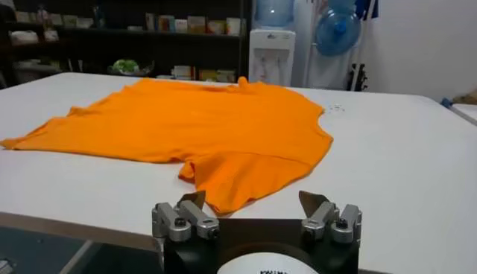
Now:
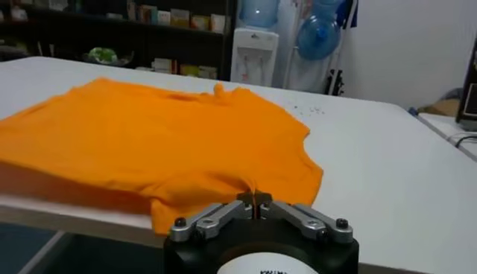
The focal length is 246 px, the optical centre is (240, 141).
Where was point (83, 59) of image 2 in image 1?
[107, 72]
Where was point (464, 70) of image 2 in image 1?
out of view
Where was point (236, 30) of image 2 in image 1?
[252, 31]
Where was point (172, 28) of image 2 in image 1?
[189, 35]
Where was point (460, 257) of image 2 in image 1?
out of view
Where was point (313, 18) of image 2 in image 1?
[330, 12]
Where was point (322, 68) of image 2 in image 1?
[343, 63]
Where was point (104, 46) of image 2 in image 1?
[127, 58]
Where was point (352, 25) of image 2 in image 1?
[373, 16]
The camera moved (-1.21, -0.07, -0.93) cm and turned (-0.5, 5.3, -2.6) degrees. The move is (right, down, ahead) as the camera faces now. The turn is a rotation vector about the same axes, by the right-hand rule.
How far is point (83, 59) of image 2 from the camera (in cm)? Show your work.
In image 1: (107, 72)
Lens distortion: small
Without the rotation = (107, 72) rotated by (0.5, -5.3, 2.6) degrees = (79, 59)
Disparity in x = 79 − 83 = -4 px, too small to triangulate
Depth ≈ 197.6 cm
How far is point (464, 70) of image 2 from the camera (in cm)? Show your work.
In image 1: out of view, so can't triangulate
Depth ≈ 184.4 cm
